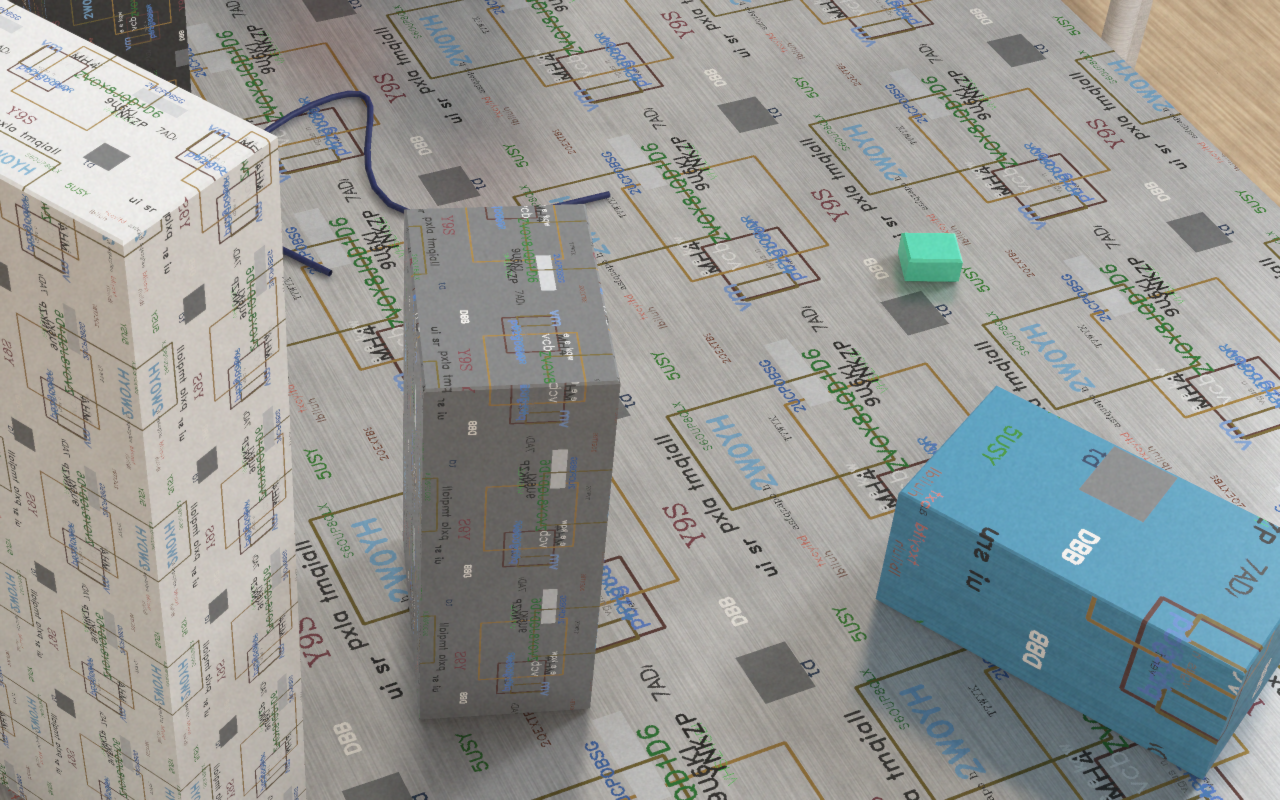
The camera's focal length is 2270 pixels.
Quick one: the box at x=505, y=456 nearer the lens than the spot at pixel x=254, y=120?
yes

The box at x=505, y=456 to the block at x=930, y=257, how far? Tell me briefly.
0.337 m or so.

From where this photo was taken, how far away is the block at x=930, y=257? Tell me briefly.
The camera is 1.005 m from the block at x=930, y=257.

